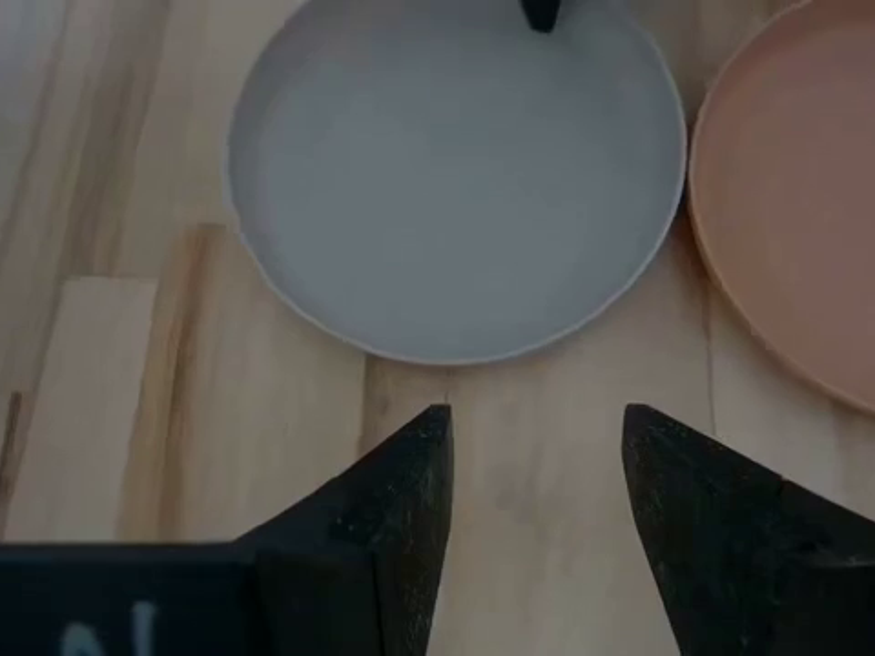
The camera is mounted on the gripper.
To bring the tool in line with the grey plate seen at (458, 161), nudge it left.
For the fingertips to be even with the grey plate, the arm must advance seventeen centimetres.
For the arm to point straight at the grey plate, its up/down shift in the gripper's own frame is four centimetres up.
